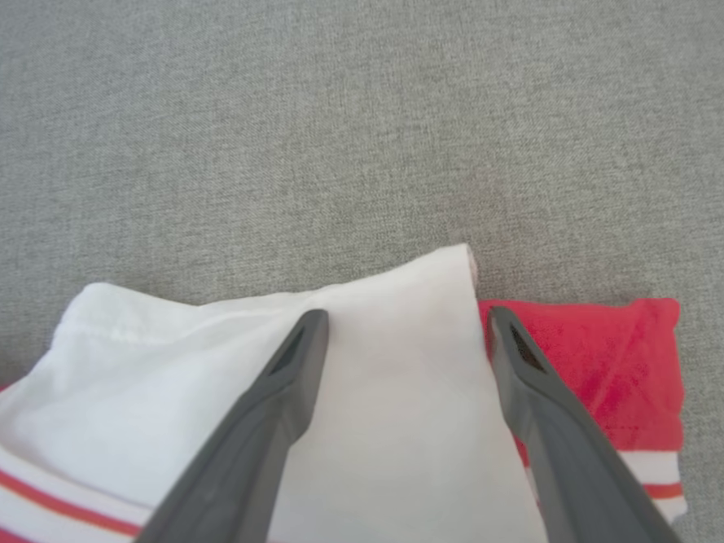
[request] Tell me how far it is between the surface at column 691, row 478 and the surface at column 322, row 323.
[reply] Looks like 121 millimeters.
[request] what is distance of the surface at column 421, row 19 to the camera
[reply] I'd estimate 155 millimeters.
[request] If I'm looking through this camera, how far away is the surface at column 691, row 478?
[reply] It's about 101 millimeters away.
